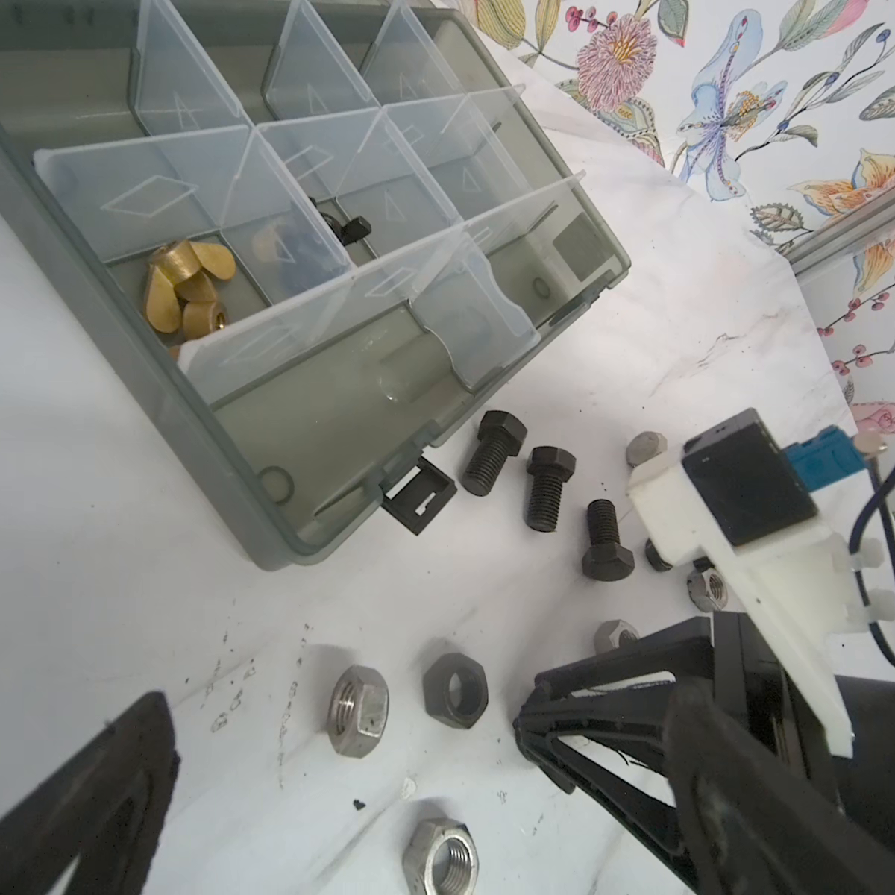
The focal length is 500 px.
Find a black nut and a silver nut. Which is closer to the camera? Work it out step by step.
Black nut: pixel (456, 685), depth ≈ 20.6 cm
Silver nut: pixel (357, 719), depth ≈ 16.7 cm
Comparison: 16.7 < 20.6
Closer to the camera: silver nut
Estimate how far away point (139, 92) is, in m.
0.215
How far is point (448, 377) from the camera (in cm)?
27.5
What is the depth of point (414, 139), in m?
0.279
